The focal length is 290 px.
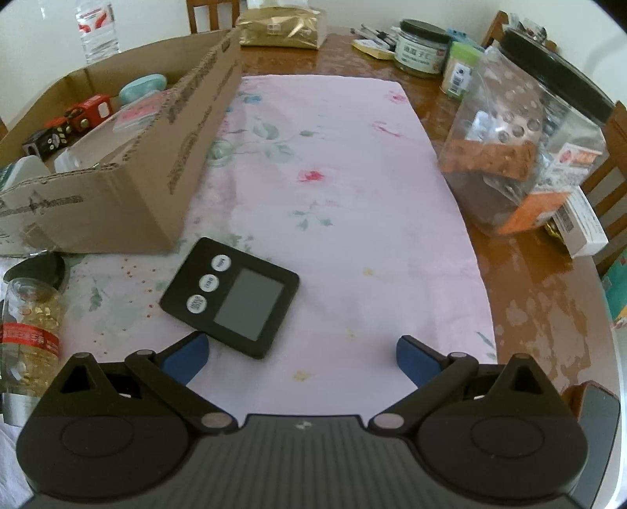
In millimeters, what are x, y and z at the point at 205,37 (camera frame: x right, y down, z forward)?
(-104, -248, 225)

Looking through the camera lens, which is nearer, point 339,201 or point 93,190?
point 93,190

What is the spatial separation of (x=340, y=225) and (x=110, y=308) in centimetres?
15.7

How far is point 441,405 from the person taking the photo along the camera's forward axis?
0.061 m

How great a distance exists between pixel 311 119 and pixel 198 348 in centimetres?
21.7

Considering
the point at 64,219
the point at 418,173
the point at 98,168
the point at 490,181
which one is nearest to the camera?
the point at 98,168

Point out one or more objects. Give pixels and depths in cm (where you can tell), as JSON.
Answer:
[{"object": "black digital timer", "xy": [231, 297], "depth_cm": 15.1}, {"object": "water bottle", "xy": [98, 27]}, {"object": "gold tissue pack", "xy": [282, 27], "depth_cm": 31.5}, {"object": "wooden table", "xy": [528, 297], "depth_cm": 16.4}, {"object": "large clear jar", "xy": [525, 156]}]

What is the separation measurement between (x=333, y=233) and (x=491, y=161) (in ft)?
0.438

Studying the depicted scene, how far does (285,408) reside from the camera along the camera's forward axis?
5.20 inches

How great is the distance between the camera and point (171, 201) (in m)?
0.155

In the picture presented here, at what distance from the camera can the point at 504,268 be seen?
17.4 centimetres

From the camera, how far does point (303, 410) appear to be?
13.2 cm

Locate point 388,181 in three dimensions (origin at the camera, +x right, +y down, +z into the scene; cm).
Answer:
(6.4, -6.5, 20.5)

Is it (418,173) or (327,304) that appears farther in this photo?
(418,173)

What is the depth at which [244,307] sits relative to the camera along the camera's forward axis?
0.149 metres

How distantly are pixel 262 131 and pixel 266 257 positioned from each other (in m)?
0.127

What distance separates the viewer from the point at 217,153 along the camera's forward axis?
216mm

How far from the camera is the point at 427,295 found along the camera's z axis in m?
0.163
